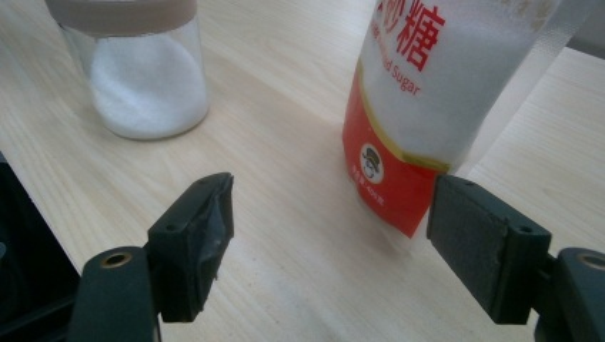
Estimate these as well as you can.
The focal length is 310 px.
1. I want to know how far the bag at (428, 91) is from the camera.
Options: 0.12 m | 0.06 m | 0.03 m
0.12 m
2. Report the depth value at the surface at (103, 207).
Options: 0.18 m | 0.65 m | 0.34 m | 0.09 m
0.18 m
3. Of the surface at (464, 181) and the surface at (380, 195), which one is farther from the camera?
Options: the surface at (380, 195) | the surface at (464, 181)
the surface at (380, 195)
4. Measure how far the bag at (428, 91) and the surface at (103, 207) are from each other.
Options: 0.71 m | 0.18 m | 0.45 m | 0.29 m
0.18 m
